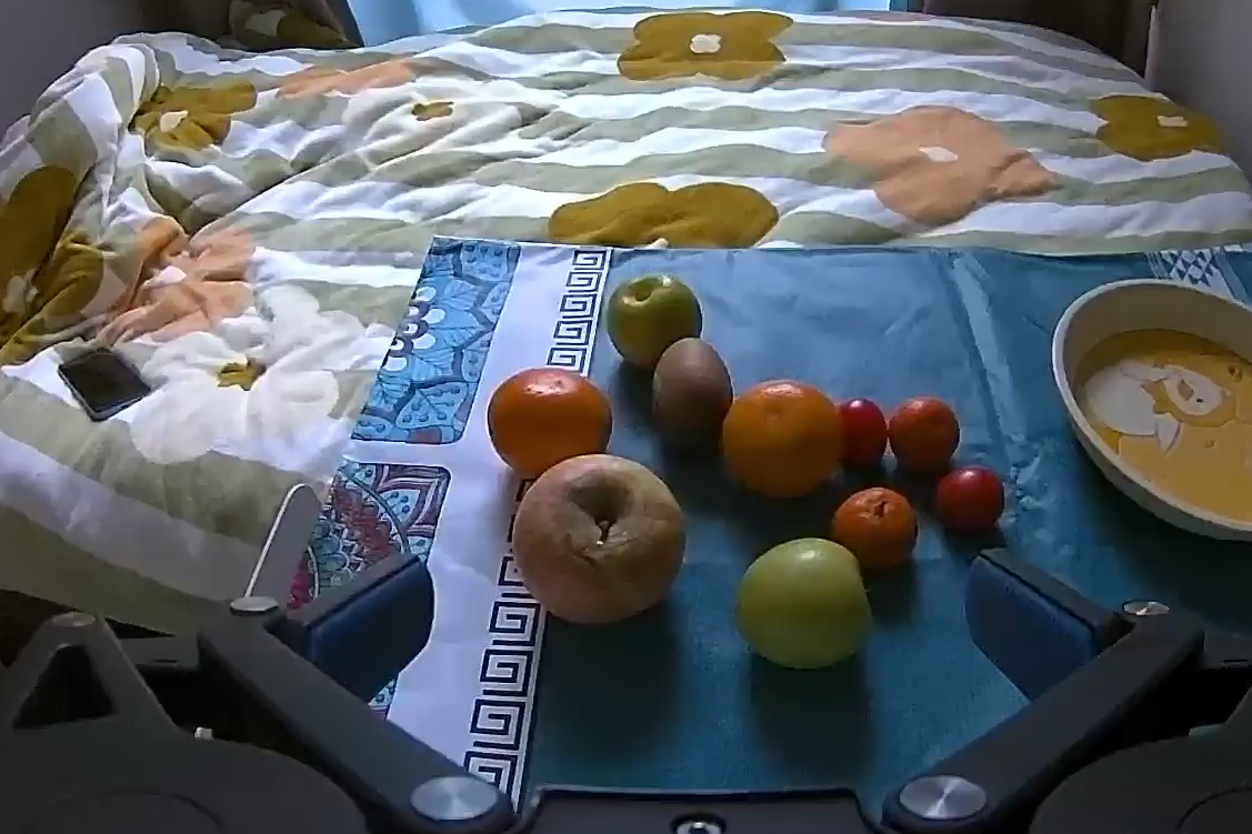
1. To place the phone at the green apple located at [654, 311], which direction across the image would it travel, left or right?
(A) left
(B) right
(B)
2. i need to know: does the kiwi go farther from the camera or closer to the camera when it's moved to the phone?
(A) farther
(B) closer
(A)
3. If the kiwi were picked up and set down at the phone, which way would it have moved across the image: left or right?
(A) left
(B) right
(A)
